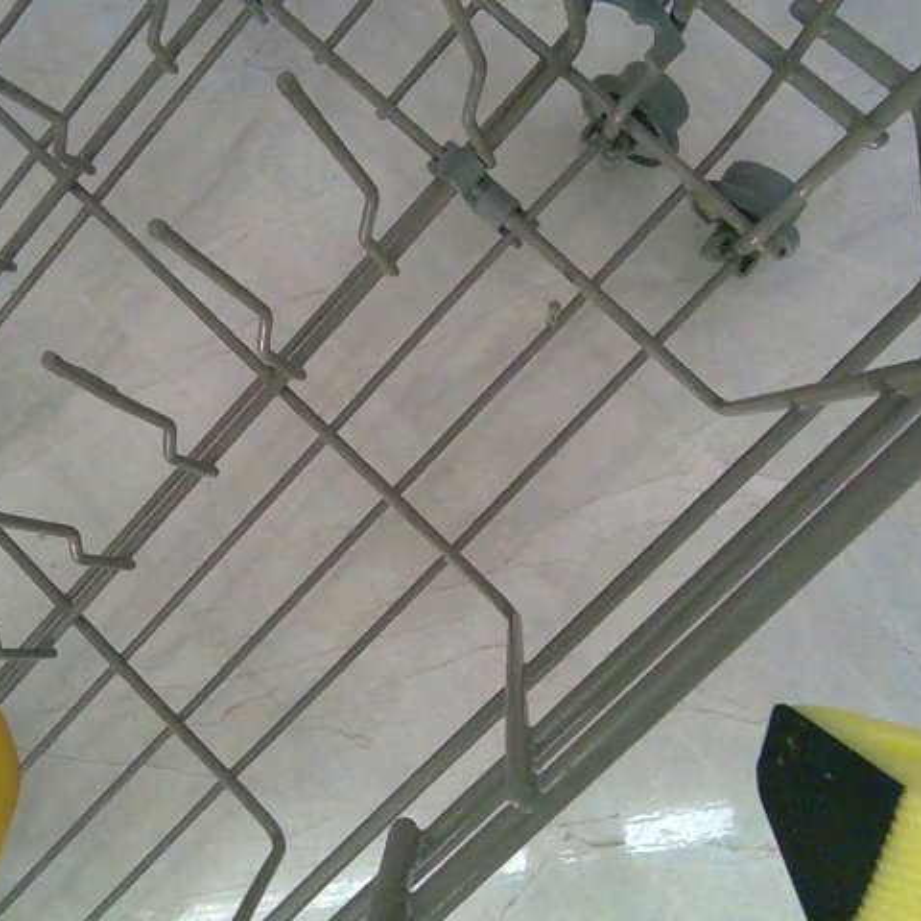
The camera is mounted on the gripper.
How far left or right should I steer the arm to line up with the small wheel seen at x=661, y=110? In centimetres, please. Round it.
Roughly 8 centimetres right for the small wheel seen at x=661, y=110.
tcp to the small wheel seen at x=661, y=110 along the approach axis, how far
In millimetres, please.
185 millimetres in the pointing direction.
